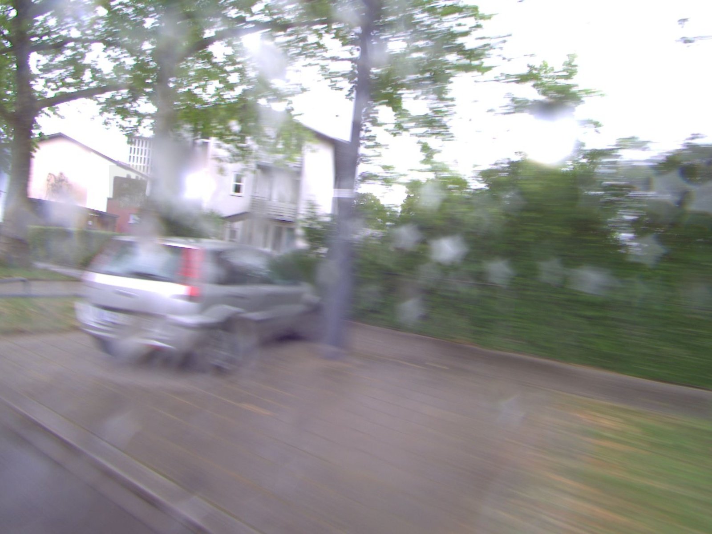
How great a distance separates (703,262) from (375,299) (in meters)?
6.28

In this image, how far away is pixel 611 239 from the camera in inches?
304

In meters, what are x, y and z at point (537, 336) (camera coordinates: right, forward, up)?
(3.47, 8.19, -1.28)

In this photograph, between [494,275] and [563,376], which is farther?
[494,275]

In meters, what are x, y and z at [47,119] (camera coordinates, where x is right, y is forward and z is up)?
(-16.16, 24.19, 7.44)

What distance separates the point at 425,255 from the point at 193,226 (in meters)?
9.32

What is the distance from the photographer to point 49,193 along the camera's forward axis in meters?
66.3

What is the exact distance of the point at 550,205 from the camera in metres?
8.42

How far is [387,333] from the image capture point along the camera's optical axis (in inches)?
373

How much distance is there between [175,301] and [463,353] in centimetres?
524

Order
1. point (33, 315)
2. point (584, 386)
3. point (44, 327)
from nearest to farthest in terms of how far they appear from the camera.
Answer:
point (584, 386)
point (44, 327)
point (33, 315)

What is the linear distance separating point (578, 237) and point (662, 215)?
1370 mm

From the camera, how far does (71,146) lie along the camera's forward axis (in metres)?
66.4

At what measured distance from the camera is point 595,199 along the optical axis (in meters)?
7.19

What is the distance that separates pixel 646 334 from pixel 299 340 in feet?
19.2

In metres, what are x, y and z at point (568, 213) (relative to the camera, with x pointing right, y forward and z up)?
(3.71, 7.51, 0.89)

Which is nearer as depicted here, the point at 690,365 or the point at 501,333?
the point at 690,365

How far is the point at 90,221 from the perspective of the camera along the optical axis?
28662 millimetres

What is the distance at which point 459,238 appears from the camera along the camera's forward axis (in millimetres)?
9641

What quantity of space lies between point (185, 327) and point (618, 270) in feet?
23.1

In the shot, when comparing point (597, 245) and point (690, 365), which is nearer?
point (690, 365)

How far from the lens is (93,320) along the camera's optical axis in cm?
510

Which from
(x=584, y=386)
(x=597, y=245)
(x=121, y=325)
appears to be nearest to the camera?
(x=121, y=325)
